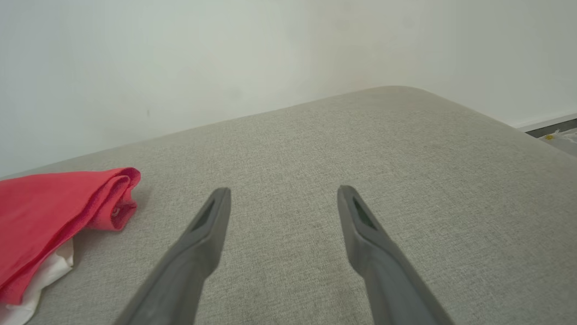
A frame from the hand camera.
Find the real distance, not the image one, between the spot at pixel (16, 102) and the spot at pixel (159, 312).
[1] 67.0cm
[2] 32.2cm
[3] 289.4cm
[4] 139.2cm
[1]

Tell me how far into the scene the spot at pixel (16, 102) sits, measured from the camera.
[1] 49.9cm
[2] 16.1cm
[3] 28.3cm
[1]

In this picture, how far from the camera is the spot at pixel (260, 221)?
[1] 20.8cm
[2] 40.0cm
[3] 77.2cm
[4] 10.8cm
[1]

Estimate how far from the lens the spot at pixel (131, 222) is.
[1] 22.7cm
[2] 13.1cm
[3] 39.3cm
[1]

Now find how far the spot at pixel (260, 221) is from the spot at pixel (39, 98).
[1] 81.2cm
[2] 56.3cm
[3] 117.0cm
[2]

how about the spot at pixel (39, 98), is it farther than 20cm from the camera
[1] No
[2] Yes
[2]

